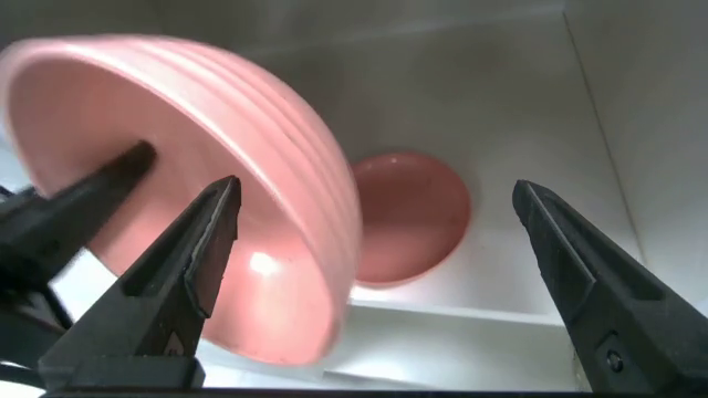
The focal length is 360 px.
(1) Depth estimate for the small pink plate at pixel (404, 216), please.
Options: 18.1 centimetres | 39.1 centimetres
Solution: 39.1 centimetres
(2) Less than 9 centimetres from the camera: is that where pixel (29, 360) is?
Options: No | Yes
Solution: No
(3) Of pixel (435, 209) and pixel (97, 147), which one is farther from the camera?
Options: pixel (97, 147) | pixel (435, 209)
Solution: pixel (435, 209)
(4) Let me know the depth of pixel (456, 23).
Options: 29.3 centimetres | 59.7 centimetres | 14.4 centimetres | 7.1 centimetres
Solution: 59.7 centimetres
(5) Is pixel (384, 365) less than 90 centimetres away from where the picture was taken?
Options: Yes | No
Solution: Yes
(6) At what distance from the camera does pixel (310, 356) appear?
Options: 29.2 centimetres | 4.5 centimetres | 15.7 centimetres | 8.4 centimetres
Solution: 15.7 centimetres
(7) Is the gap between the camera and pixel (288, 330) smaller than 10 centimetres?
Options: Yes | No
Solution: No
